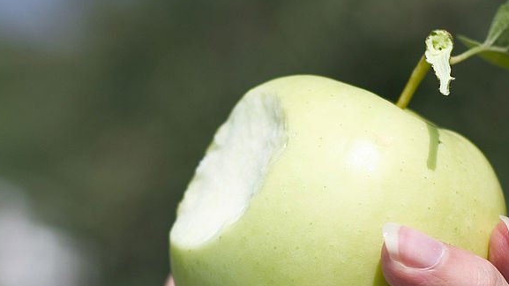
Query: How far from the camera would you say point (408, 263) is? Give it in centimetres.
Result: approx. 28.2 centimetres
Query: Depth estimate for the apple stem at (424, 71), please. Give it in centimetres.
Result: approx. 31.1 centimetres
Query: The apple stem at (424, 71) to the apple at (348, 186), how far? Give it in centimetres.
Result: approx. 3.9 centimetres
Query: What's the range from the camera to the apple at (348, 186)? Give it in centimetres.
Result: approx. 29.1 centimetres
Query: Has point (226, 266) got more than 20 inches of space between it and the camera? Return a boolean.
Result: false
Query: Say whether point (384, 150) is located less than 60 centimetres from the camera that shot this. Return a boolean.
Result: true
